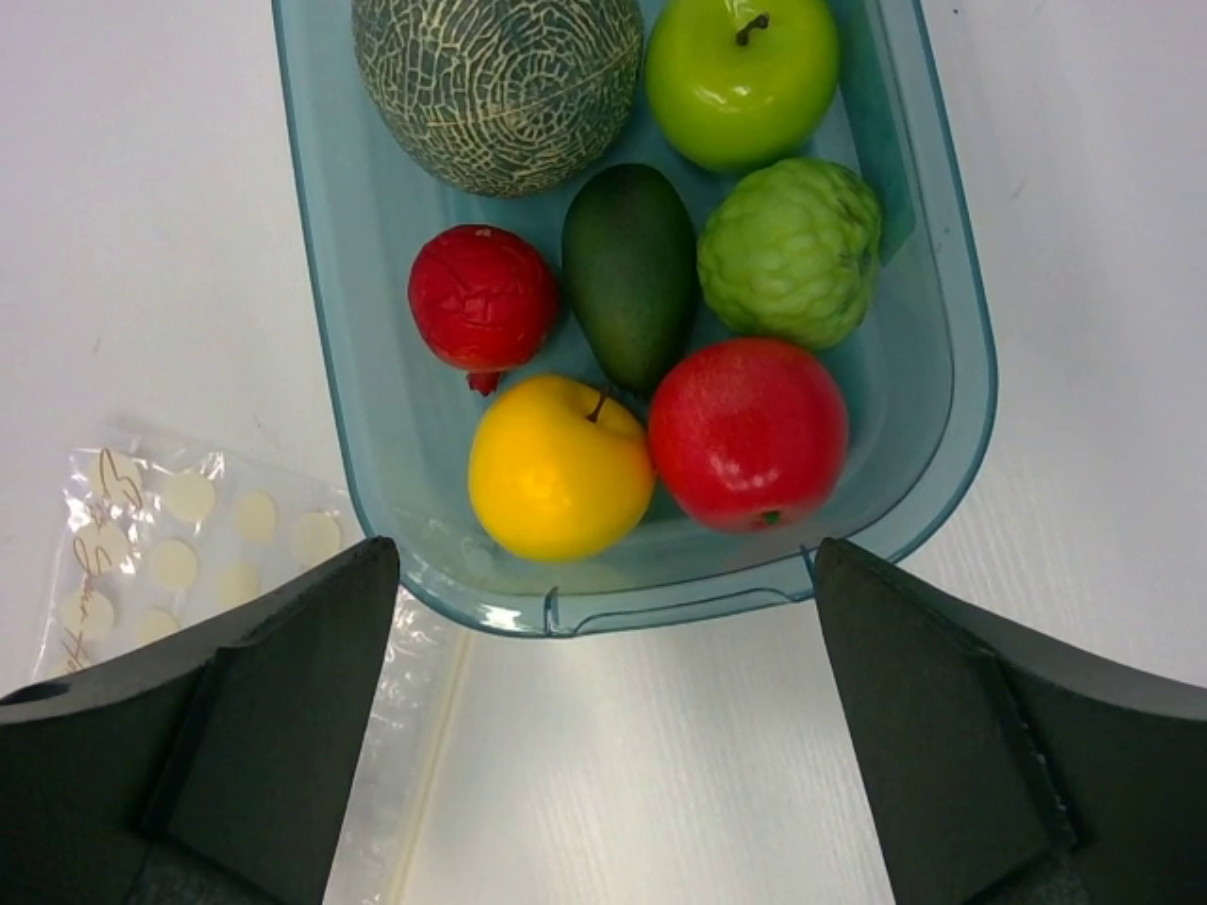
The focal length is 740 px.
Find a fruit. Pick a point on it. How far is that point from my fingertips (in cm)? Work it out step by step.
Where the fingertips would meet: pixel (602, 557), depth: about 14.9 cm
Fruit: pixel (561, 466), depth: about 28.4 cm
Forward = object depth - fingertip depth = 28.4 - 14.9 = 13.5 cm
Right of the fingertips: about -1.7 cm
Down from the fingertips: about -1.7 cm
Distance = sqrt(forward^2 + right^2 + down^2) = sqrt(13.5^2 + (-1.7)^2 + (-1.7)^2) = 13.7 cm
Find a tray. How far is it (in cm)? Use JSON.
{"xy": [960, 376], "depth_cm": 25.6}
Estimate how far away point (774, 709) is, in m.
0.341
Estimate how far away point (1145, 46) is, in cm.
31.5
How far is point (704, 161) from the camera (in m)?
0.316
